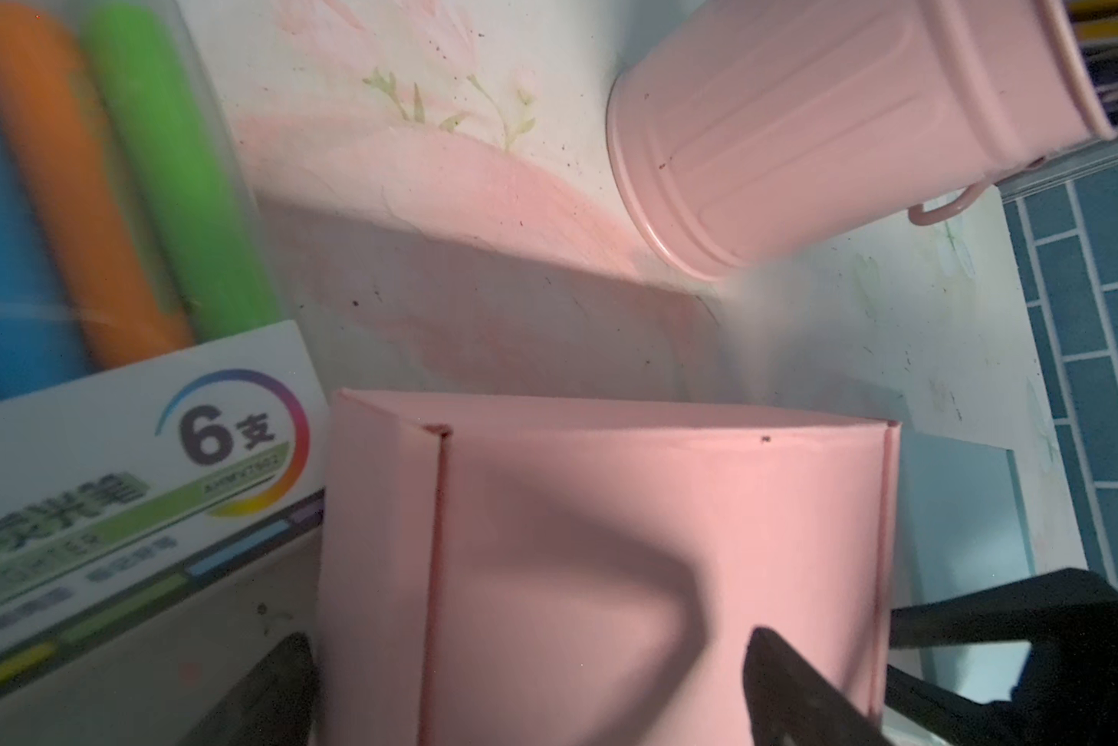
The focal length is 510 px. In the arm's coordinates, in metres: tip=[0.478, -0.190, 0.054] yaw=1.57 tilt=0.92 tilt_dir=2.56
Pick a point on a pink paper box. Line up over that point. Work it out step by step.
Pink paper box: pixel (563, 551)
Where the gripper would land: (521, 656)
Gap right in the image: about -0.003 m
Gap up in the image: about 0.018 m
Image right, in the arm's axes = (cos(yaw), sin(yaw)) = (cos(1.57), sin(1.57)) = (0.001, 1.000)
Image up, in the arm's axes = (-sin(yaw), cos(yaw)) = (-1.000, 0.001)
Move = gap right * image right + gap up * image up = -0.003 * (0.001, 1.000) + 0.018 * (-1.000, 0.001) = (-0.018, -0.003) m
Target = tip + move = (0.478, -0.190) + (-0.018, -0.003) = (0.460, -0.193) m
Distance to move = sqrt((-0.018)^2 + (-0.003)^2) = 0.018 m
Lined up before the move (within 0.02 m)? 0.018 < 0.02, so yes
